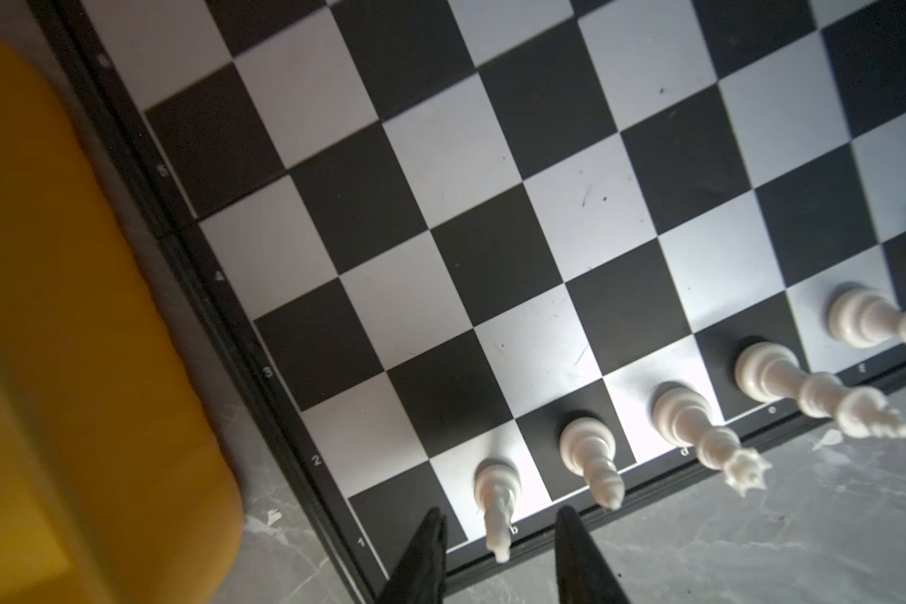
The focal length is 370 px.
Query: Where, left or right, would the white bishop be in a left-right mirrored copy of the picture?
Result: left
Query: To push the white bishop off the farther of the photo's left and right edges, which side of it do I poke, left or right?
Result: right
